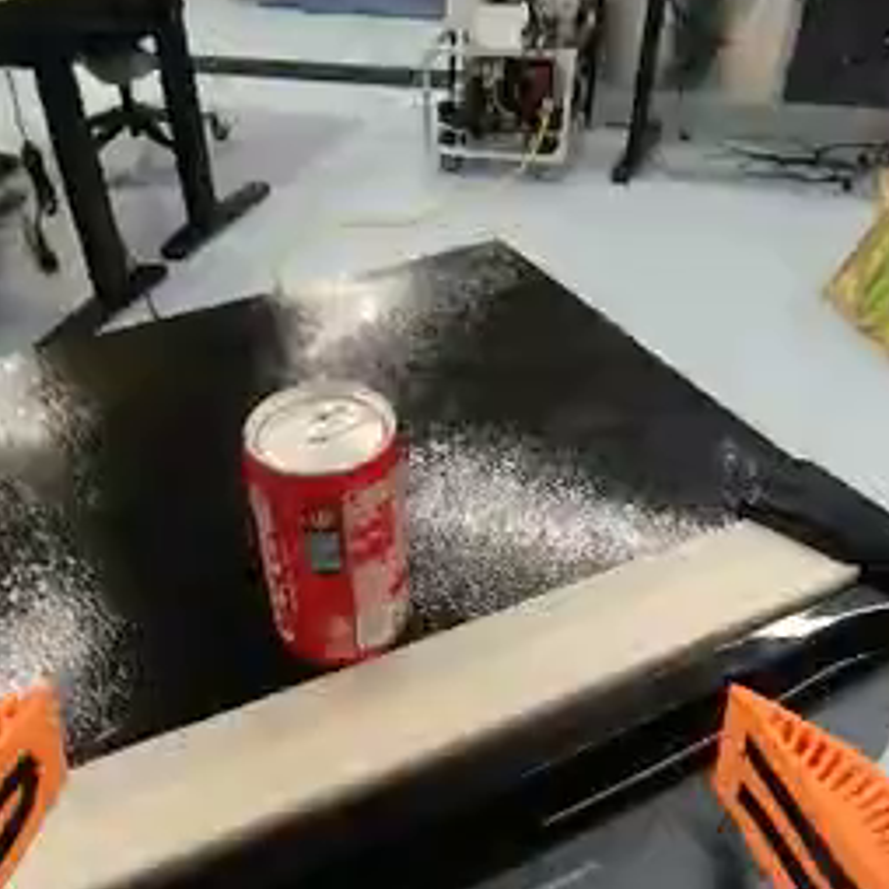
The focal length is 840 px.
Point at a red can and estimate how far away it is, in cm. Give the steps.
Location: (327, 586)
Edge pixels: (325, 379), (325, 666)
Size in pixels = 666 − 379 = 287 px
Real size ≈ 11.6 cm
Depth = focal length × real size ÷ size in pixels = 840 × 11.6 ÷ 287 = 34.0 cm
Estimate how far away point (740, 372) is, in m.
1.967
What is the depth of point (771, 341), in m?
2.066
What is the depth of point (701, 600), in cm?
36.9
